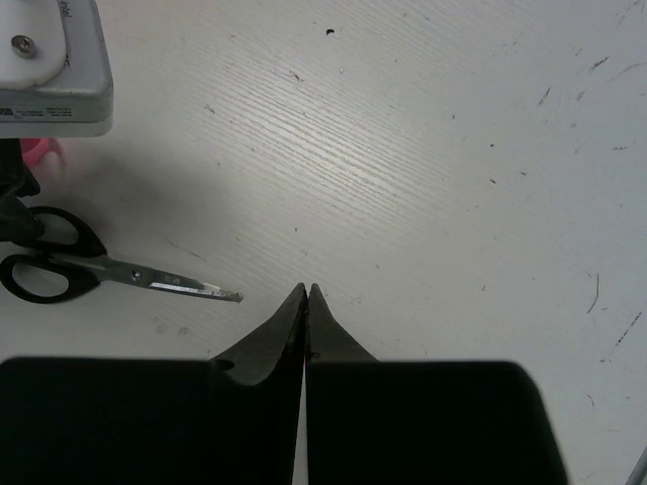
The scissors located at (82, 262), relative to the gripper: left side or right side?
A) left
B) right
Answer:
A
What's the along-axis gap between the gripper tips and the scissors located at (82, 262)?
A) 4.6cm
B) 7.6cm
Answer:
B
